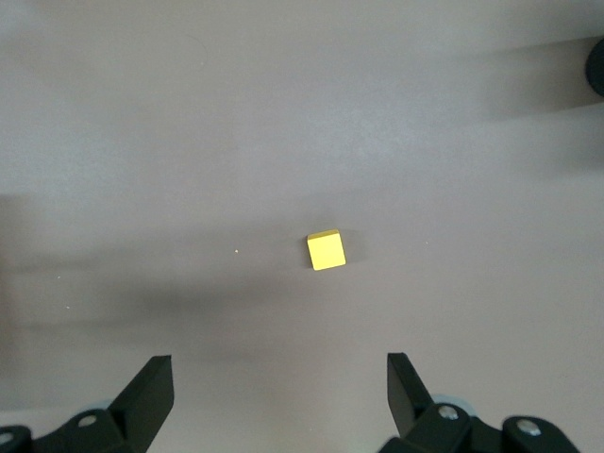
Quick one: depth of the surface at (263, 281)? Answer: The surface at (263, 281) has a depth from the camera of 61.3 cm.
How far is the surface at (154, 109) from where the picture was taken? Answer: The distance between the lens and the surface at (154, 109) is 57.5 cm.
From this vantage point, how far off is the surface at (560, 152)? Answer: Along the camera's viewing axis, the surface at (560, 152) is 56.2 cm out.
